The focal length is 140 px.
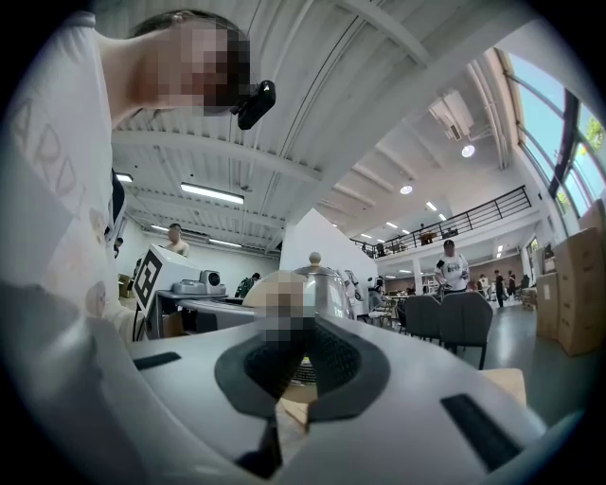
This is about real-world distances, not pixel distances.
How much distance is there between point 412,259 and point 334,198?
4.83 metres

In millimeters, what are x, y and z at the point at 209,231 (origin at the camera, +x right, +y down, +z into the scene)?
(-3356, -376, 4438)

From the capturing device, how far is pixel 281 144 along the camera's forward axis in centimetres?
169.7

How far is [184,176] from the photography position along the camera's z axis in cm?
216.7

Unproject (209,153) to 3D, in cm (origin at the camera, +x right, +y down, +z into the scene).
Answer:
(-149.9, -137.9, 177.2)

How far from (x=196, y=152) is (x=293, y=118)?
63.25 inches

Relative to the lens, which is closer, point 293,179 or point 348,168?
point 348,168

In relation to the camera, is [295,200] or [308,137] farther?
[295,200]

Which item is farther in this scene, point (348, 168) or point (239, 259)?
point (239, 259)

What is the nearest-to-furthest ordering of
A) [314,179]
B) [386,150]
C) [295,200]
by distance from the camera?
[314,179]
[295,200]
[386,150]

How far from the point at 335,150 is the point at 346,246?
12.292 feet

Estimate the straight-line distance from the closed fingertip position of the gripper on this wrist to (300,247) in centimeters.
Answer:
379.1

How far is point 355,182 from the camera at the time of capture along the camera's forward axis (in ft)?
20.78

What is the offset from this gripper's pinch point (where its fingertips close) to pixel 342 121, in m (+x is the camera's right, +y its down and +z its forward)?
(0.429, -1.455, 1.238)

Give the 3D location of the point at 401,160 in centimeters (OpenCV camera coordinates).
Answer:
(399.1, -340.6, 481.6)

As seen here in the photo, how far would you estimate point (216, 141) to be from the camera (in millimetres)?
1555

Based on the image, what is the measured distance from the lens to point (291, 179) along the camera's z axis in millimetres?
2341

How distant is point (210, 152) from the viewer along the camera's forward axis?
1.62 m

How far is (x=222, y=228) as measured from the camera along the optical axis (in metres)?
4.51

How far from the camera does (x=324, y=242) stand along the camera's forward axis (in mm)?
4483

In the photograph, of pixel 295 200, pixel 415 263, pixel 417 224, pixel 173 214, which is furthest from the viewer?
pixel 417 224

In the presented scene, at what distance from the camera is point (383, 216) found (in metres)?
7.41

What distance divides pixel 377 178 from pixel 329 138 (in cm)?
554.3

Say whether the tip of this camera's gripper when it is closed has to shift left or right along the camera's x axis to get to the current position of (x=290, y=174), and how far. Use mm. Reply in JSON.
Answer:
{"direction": "left", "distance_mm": 231}

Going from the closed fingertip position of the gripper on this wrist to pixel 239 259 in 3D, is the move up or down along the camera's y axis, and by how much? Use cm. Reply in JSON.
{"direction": "down", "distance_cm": 58.6}

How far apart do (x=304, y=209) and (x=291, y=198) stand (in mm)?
375

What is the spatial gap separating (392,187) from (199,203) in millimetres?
8061
